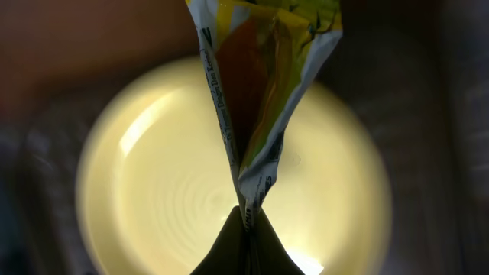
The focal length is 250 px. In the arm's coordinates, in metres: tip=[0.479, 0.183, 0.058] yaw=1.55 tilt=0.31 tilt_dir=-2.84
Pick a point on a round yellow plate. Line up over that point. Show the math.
Round yellow plate: at (157, 199)
Spot straight below the gripper: (253, 175)
Gap right in the image ≈ -0.063 m
Gap up in the image ≈ -0.016 m
Image right, in the arm's axes = (cos(yaw), sin(yaw)) = (cos(1.55), sin(1.55)) = (0.021, 1.000)
Image up, in the arm's axes = (-sin(yaw), cos(yaw)) = (-1.000, 0.021)
Move = gap right × image right + gap up × image up = -0.063 × (0.021, 1.000) + (-0.016) × (-1.000, 0.021) = (0.015, -0.063) m
Goal = tip + move = (0.479, 0.183) + (0.015, -0.063) = (0.494, 0.120) m
Distance to move = √(0.015² + (-0.063)²) = 0.065 m
Lined up before moving (within 0.02 m)? 0.065 ≥ 0.02, so no
